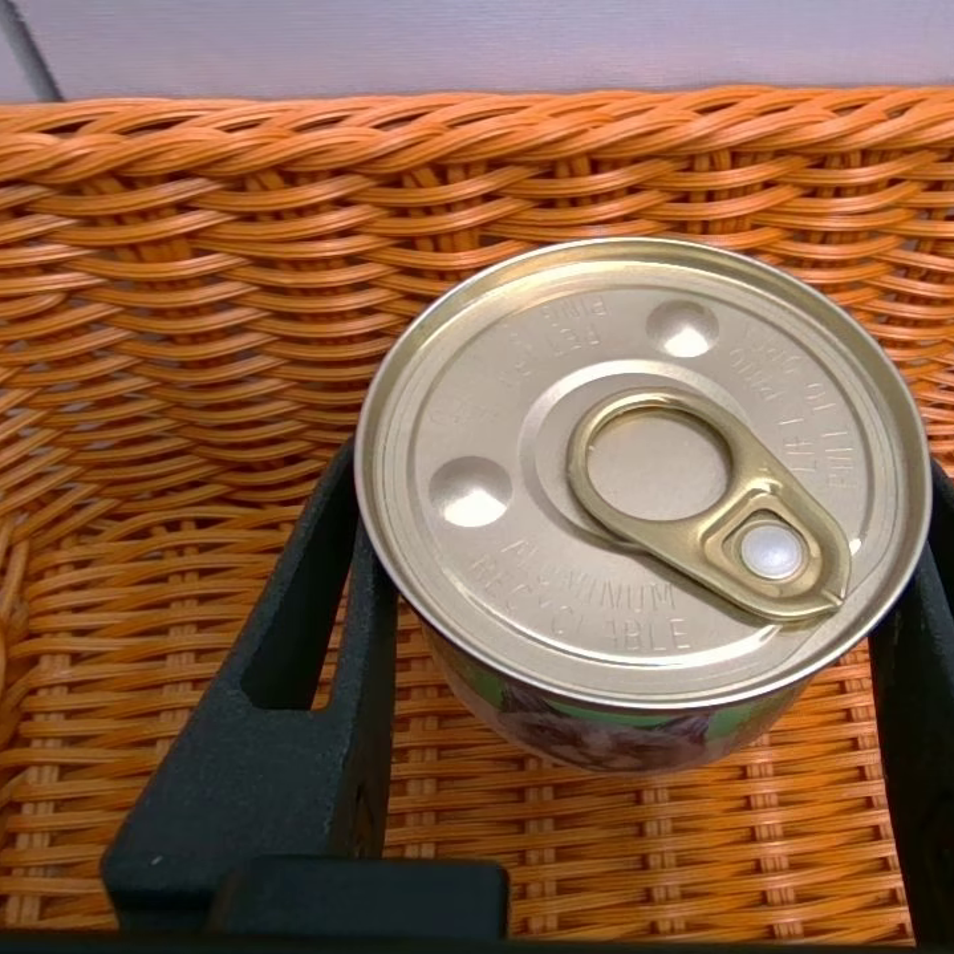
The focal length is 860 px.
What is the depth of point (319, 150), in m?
0.13
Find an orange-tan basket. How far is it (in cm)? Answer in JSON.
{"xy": [52, 309], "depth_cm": 15.1}
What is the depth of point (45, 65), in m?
0.13
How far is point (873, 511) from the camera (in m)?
0.10
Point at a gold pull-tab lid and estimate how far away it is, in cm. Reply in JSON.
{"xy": [759, 545], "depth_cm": 9.6}
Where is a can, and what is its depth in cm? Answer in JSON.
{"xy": [641, 446], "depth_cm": 10.4}
